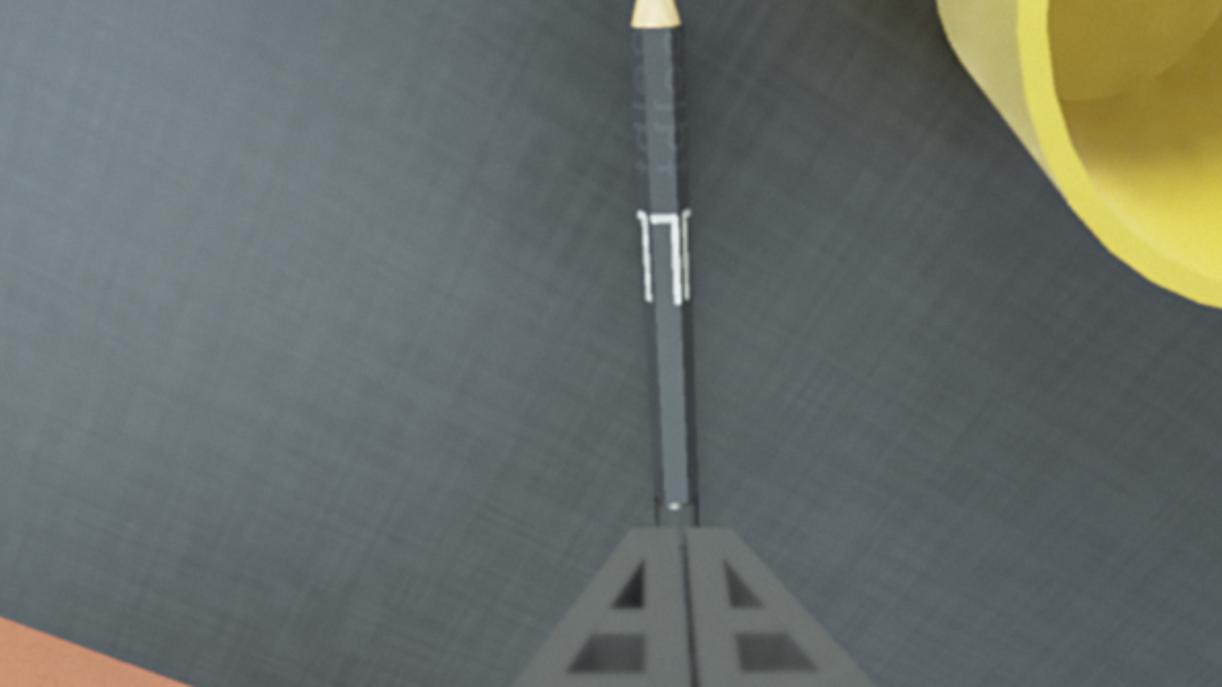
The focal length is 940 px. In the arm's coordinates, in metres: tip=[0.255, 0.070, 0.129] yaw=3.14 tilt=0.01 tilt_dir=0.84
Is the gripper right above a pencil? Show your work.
Pencil: pixel (665, 246)
Going straight down, the gripper lands at: (667, 282)
Offset right in the picture: about -0.001 m
Offset up in the picture: about 0.007 m
Picture right, in the arm's axes = (cos(yaw), sin(yaw)) = (cos(3.14), sin(3.14)) = (-1.000, 0.002)
Picture up, in the arm's axes = (-sin(yaw), cos(yaw)) = (-0.002, -1.000)
Move = offset right * picture right + offset up * picture up = -0.001 * (-1.000, 0.002) + 0.007 * (-0.002, -1.000) = (0.001, -0.007) m
Goal = tip + move = (0.255, 0.070) + (0.001, -0.007) = (0.256, 0.063) m
Distance to move = sqrt(0.001^2 + (-0.007)^2) = 0.007 m
Lined up (within 0.02 m)? 0.007 < 0.02, so yes
